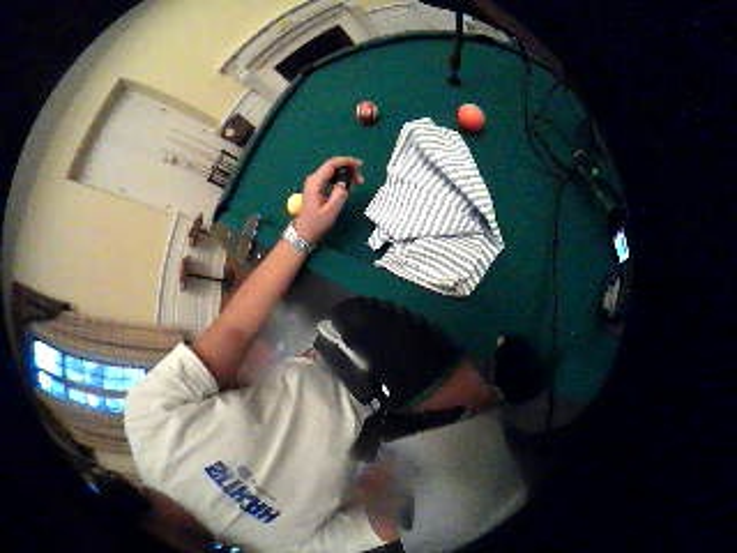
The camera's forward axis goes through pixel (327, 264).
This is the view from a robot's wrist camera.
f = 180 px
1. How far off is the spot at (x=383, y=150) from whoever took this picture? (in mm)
353 millimetres
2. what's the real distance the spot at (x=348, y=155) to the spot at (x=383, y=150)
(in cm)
9.6 centimetres
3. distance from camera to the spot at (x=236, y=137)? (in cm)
196.1 centimetres
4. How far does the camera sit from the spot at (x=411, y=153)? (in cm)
25.0 centimetres
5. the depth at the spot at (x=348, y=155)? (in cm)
41.3 centimetres
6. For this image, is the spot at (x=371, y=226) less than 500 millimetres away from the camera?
yes
